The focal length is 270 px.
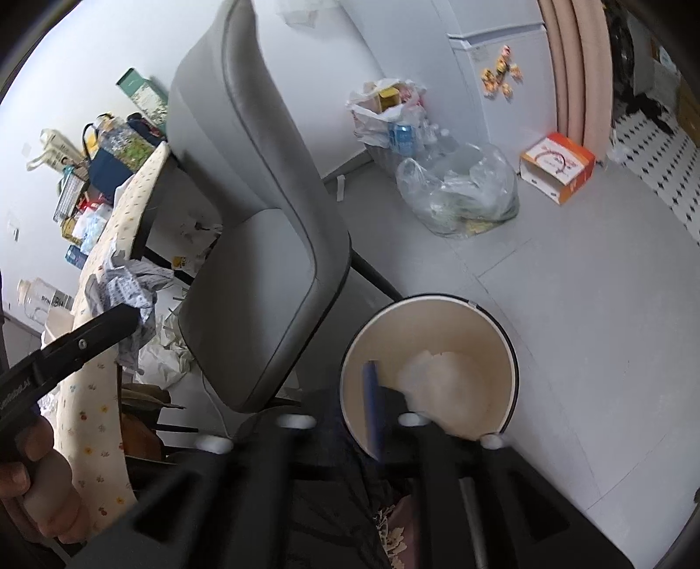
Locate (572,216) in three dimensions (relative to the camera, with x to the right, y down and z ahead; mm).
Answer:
(749, -282, 641)

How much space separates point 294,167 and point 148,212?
0.812 feet

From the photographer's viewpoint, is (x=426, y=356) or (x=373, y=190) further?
(x=373, y=190)

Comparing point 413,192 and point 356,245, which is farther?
point 356,245

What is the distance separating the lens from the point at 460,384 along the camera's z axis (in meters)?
0.479

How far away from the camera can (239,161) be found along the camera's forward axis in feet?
1.605

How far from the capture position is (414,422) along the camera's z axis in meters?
0.083

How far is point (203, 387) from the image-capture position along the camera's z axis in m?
1.122

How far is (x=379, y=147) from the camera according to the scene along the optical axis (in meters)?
0.910

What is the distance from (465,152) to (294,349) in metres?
0.690

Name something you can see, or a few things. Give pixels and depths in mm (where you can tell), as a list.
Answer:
- clear plastic bag (464, 197)
- bin (438, 302): 355 mm
- white tissue (442, 385): 496 mm
- orange-and-white box (558, 166): 615 mm

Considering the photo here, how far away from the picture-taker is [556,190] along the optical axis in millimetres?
659

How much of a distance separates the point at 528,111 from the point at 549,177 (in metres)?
0.239

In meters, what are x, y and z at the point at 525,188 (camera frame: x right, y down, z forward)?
(0.636, -0.406, 0.764)

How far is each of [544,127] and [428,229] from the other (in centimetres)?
63.7

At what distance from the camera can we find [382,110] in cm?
80.9

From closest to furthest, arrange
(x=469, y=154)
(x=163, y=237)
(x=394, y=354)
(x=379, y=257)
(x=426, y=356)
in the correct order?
1. (x=394, y=354)
2. (x=426, y=356)
3. (x=469, y=154)
4. (x=379, y=257)
5. (x=163, y=237)

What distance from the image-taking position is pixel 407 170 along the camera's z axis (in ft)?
2.332
